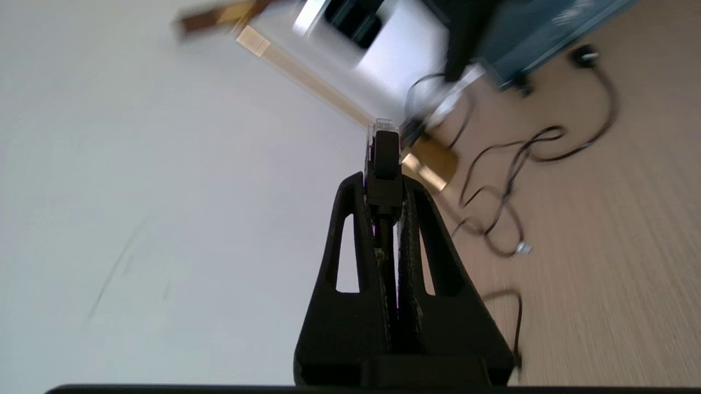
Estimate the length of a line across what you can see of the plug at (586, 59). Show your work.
True size ≈ 3.8 cm
Endpoints: (576, 47), (594, 67)
Size in pixels = √((594 - 576)² + (67 - 47)²) = 27 px
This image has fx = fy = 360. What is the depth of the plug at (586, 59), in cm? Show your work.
Depth = focal length × true size / size in pixels = 360 × 3.8 / 27 = 50.7 cm
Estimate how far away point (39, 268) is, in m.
0.319
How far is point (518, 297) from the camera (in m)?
0.413
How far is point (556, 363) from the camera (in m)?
0.344
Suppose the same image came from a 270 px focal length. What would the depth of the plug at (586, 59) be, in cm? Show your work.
Depth = focal length × true size / size in pixels = 270 × 3.8 / 27 = 38.0 cm
